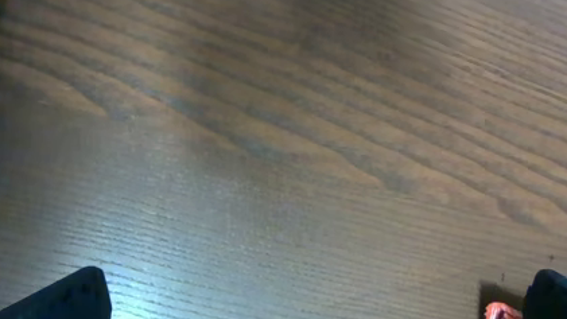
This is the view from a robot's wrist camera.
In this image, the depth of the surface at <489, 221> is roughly 0.274 metres.
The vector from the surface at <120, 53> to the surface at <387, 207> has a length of 0.176 metres.
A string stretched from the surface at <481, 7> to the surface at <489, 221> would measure 0.141 metres.
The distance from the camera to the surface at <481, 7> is 0.276 metres.
